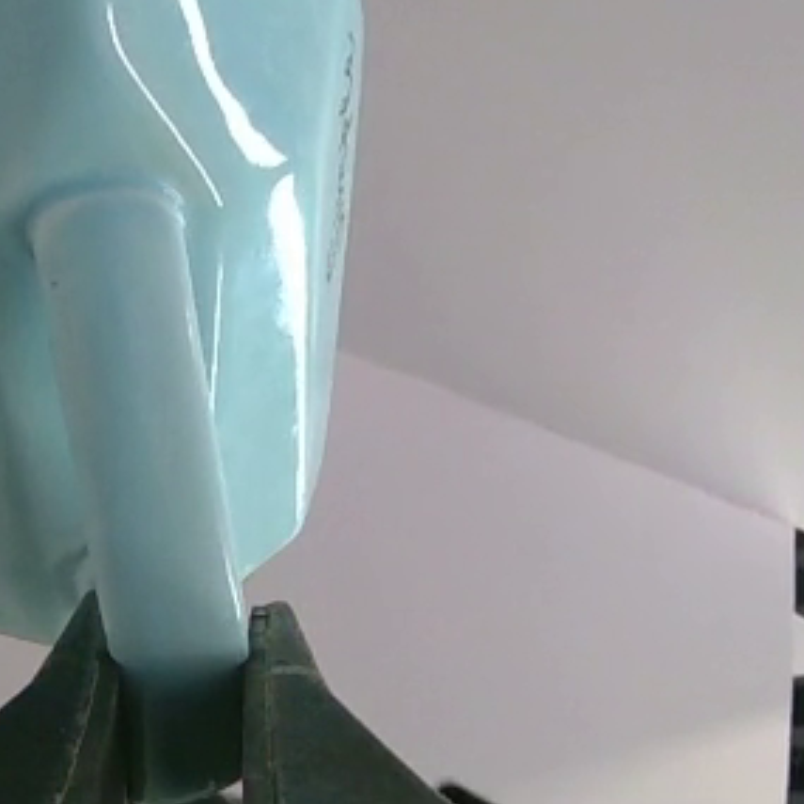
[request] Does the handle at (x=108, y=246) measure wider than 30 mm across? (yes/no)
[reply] No.
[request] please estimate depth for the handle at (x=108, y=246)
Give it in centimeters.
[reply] 10.7 cm.
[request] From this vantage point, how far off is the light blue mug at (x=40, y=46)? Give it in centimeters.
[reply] 10.0 cm.
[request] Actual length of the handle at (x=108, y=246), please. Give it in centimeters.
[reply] 6.6 cm.
